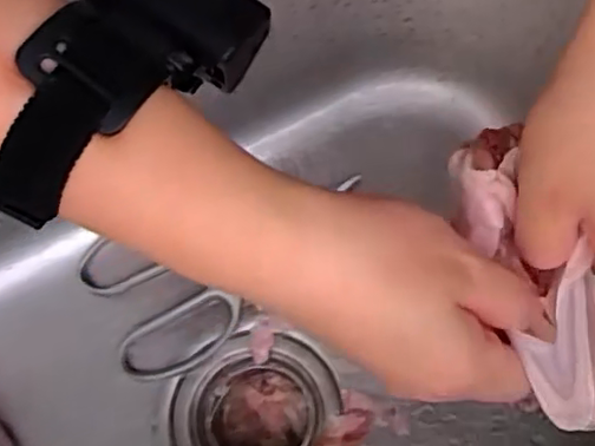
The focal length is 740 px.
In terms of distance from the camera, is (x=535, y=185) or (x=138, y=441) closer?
(x=535, y=185)

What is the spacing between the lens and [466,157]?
278 millimetres

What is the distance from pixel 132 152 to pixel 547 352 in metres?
0.17

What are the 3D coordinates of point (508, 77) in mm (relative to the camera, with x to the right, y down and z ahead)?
(141, -98, 489)

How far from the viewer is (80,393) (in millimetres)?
489

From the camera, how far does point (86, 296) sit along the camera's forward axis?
1.657ft

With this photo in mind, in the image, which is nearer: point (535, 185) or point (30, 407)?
point (535, 185)

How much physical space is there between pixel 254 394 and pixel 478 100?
263 mm

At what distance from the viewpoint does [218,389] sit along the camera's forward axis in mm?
497

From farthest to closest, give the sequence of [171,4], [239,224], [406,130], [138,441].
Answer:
[406,130] > [138,441] > [171,4] > [239,224]

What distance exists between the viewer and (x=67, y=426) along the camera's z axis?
483 mm

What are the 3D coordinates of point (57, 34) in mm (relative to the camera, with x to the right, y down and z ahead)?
(-70, -55, 219)

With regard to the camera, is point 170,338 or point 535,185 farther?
point 170,338

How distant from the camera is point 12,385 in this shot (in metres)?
0.49

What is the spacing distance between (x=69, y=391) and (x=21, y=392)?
0.098 ft

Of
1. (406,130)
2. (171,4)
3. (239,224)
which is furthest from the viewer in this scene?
(406,130)

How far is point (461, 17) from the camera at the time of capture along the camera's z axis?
0.46 m

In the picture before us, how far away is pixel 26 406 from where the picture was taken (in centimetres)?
48.5

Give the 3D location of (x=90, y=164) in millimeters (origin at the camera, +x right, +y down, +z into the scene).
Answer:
(-60, -17, 219)

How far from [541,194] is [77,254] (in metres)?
0.35

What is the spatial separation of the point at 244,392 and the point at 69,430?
122 mm

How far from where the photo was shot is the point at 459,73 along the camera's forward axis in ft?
1.65

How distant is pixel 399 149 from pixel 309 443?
8.53 inches
